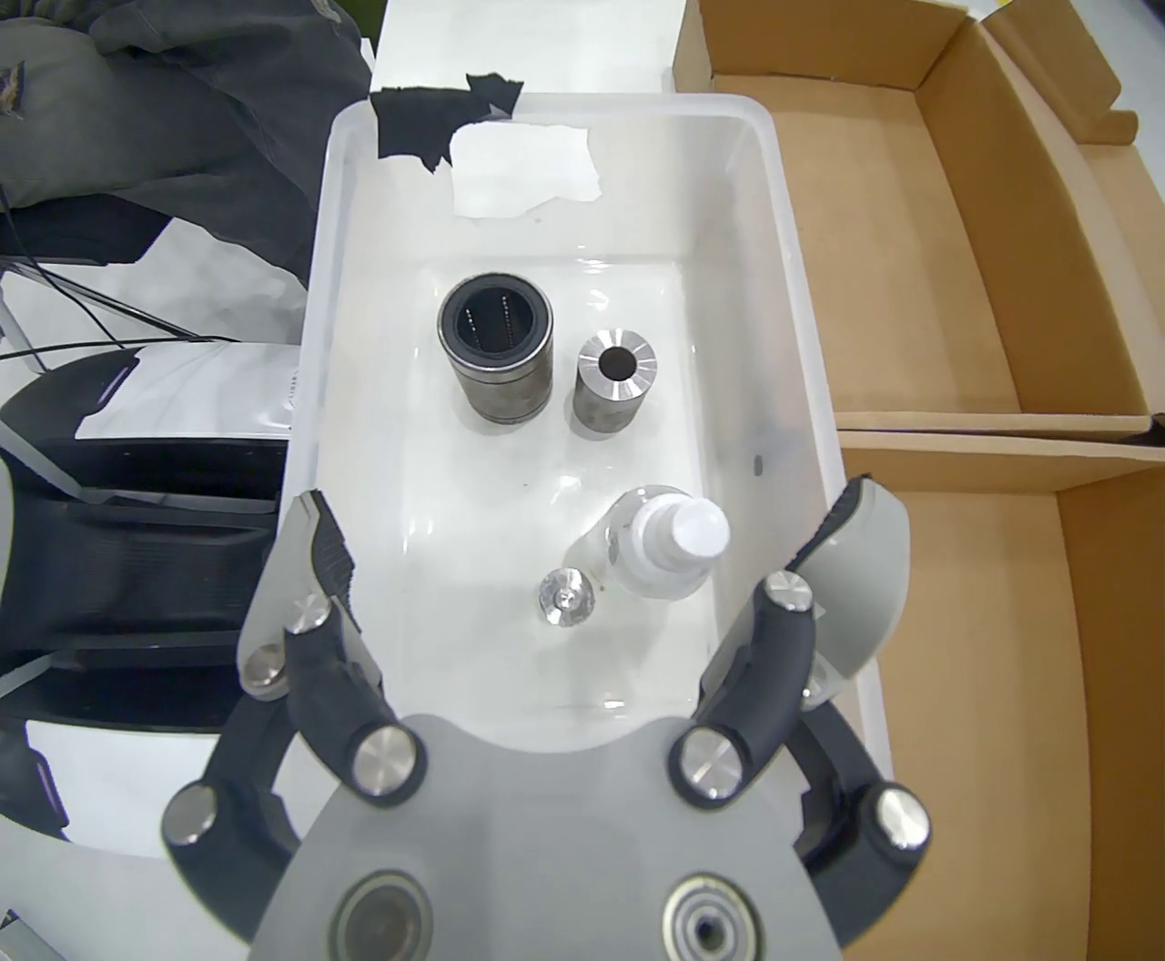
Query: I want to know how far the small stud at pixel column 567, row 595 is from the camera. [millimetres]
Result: 185 mm
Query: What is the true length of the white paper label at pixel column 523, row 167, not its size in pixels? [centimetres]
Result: 7.2 cm
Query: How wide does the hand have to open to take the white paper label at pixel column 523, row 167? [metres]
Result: 0.044 m
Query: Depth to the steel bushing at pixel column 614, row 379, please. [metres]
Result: 0.214 m
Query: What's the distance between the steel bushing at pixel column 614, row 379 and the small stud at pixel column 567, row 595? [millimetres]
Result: 104 mm
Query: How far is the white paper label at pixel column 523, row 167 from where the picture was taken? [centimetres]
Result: 21.6 cm
